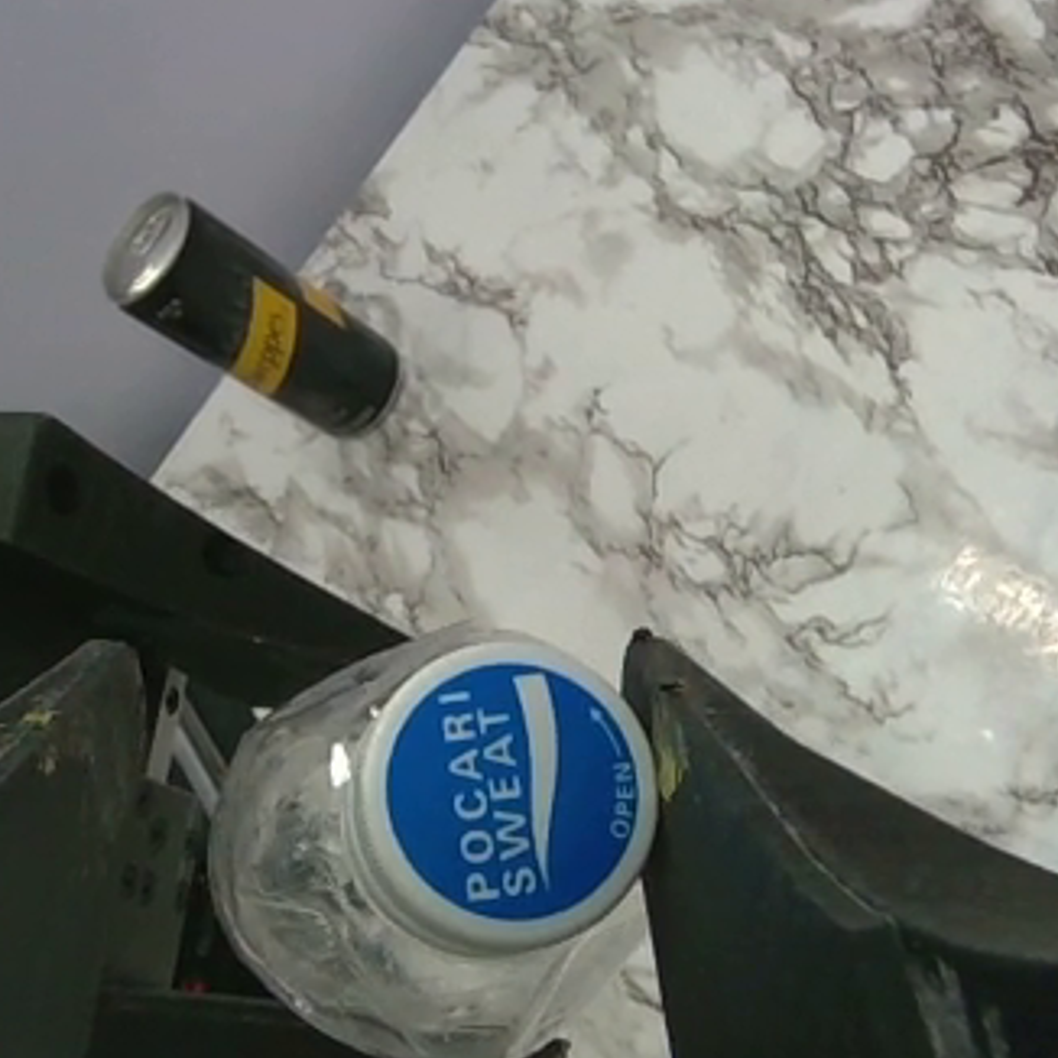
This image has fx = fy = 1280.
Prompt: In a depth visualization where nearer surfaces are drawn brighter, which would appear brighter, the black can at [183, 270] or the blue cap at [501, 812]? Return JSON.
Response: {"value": "the blue cap"}

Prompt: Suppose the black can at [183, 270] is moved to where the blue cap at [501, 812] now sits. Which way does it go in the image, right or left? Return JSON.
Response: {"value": "right"}

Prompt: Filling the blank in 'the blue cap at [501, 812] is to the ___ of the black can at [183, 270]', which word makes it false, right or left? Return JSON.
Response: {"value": "left"}

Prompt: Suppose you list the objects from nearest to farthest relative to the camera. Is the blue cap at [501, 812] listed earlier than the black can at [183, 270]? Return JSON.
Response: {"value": "yes"}

